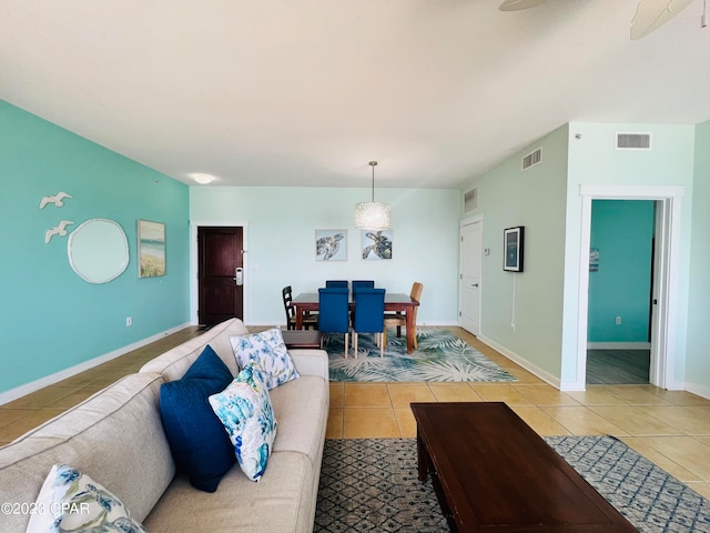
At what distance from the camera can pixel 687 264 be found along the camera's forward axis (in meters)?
2.89

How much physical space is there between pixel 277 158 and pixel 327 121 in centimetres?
131

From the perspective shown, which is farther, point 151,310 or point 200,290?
point 200,290

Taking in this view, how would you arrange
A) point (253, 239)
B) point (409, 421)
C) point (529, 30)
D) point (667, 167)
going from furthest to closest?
point (253, 239) > point (667, 167) > point (409, 421) > point (529, 30)

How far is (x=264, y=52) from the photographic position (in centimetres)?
188

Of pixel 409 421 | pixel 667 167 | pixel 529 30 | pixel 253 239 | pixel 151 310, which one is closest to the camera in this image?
pixel 529 30

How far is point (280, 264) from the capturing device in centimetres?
550

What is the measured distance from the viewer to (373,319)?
12.4ft

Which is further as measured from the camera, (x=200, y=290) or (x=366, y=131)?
(x=200, y=290)

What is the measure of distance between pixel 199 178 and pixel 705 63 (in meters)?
5.41

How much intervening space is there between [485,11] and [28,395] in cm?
457

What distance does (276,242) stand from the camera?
18.0 ft

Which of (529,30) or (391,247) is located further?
(391,247)

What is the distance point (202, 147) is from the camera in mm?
3518

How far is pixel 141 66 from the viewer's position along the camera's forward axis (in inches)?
79.5

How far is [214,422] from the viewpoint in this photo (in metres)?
1.10

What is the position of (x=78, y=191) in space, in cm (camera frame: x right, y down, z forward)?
(-299, -81, 320)

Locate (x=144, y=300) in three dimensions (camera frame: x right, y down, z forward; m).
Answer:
(-3.02, 0.49, 4.25)

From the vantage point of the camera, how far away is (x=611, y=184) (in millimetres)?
2842

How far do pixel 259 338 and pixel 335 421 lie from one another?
36.7 inches

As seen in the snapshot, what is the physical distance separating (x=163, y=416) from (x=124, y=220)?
150 inches

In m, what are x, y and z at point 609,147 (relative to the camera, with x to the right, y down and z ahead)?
(2.46, -1.15, 2.86)

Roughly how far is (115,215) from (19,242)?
3.72 feet
